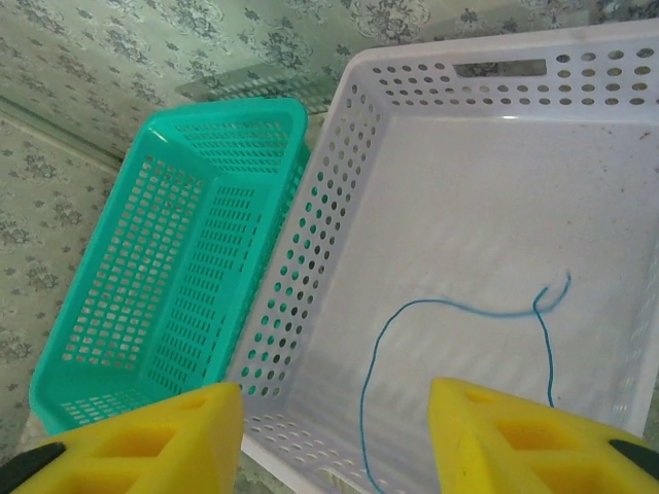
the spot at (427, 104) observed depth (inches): 14.7
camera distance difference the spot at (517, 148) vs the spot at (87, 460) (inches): 10.7
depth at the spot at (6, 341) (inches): 24.7
